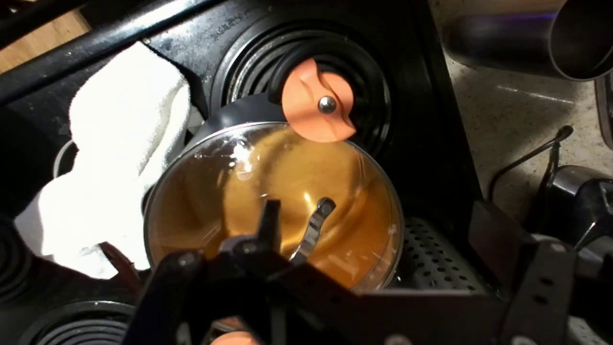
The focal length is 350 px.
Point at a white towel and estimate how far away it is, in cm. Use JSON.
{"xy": [130, 107], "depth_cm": 34.7}
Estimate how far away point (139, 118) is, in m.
0.346
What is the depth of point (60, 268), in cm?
44.5
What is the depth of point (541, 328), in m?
0.073
